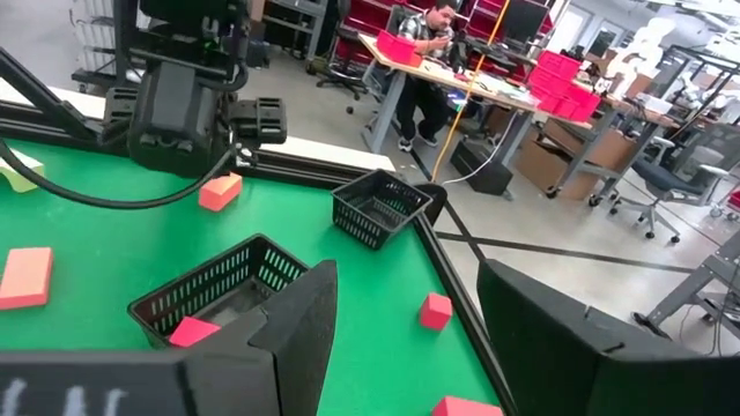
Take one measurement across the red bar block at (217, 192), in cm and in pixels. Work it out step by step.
Actual size: about 6.5 cm
Edge pixels: (203, 206), (237, 175)
Size in the image = sqrt((237 - 203)^2 + (206 - 175)^2) = 46 px
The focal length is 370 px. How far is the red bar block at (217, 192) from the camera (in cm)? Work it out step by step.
Distance from the camera = focal length * actual size / size in the image = 370 * 6.5 / 46 = 52.3 cm
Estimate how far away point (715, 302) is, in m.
2.218
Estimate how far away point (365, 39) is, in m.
2.630
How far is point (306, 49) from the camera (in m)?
4.395
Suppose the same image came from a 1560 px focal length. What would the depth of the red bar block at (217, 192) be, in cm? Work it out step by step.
Distance from the camera = focal length * actual size / size in the image = 1560 * 6.5 / 46 = 220.4 cm
